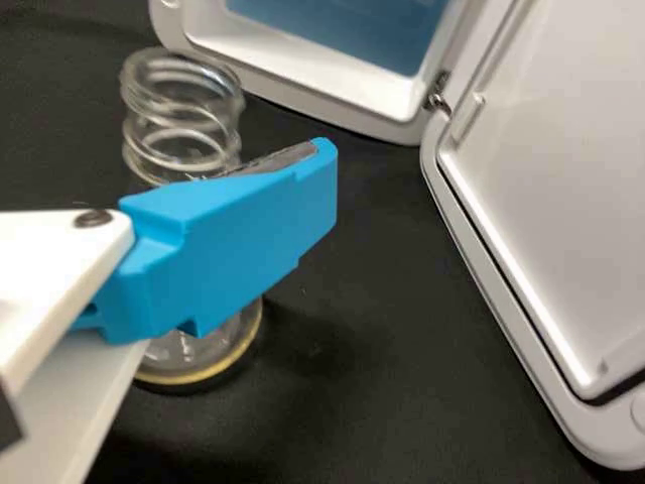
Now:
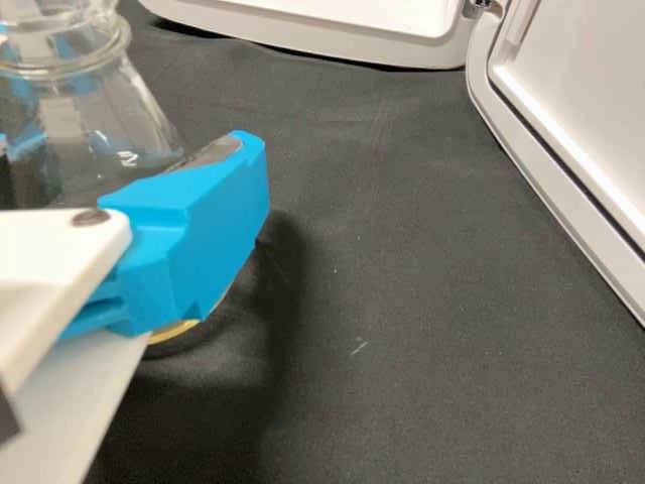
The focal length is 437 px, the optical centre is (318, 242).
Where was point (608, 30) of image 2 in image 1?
[519, 149]
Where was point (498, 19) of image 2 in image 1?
[447, 118]
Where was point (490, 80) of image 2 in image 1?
[437, 162]
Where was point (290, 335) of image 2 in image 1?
[268, 336]
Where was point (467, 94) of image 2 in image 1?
[419, 168]
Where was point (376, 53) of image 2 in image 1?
[354, 124]
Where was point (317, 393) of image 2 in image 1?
[285, 380]
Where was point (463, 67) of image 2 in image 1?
[418, 147]
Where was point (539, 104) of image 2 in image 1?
[470, 189]
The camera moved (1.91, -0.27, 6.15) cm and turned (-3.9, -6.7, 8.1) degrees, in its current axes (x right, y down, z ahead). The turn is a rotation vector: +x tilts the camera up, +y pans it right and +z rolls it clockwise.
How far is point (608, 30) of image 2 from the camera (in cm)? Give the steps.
Same point in image 1: (519, 149)
Lens distortion: small
Corrected for the turn = (519, 149) rotated by (3.9, 6.7, -8.1) degrees = (570, 77)
Parallax in y = 77 - 30 = 47 px
Pixels from centre = 77 - 242 = -165 px
Depth = (focal length × move down - pixels from centre × move ahead) / parallax = (437 × (-0.27) - (-165) × 6.15) / 47 = (-117.99 - (-1014.75)) / 47 = 896.76 / 47 = 19.1 cm
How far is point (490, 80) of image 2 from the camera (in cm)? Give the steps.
Same point in image 1: (437, 162)
Lens distortion: small
Corrected for the turn = (437, 162) rotated by (3.9, 6.7, -8.1) degrees = (481, 106)
Parallax in y = 106 - 80 = 26 px
Pixels from centre = 106 - 242 = -136 px
Depth = (focal length × move down - pixels from centre × move ahead) / parallax = (437 × (-0.27) - (-136) × 6.15) / 26 = (-117.99 - (-836.4)) / 26 = 718.41 / 26 = 27.6 cm
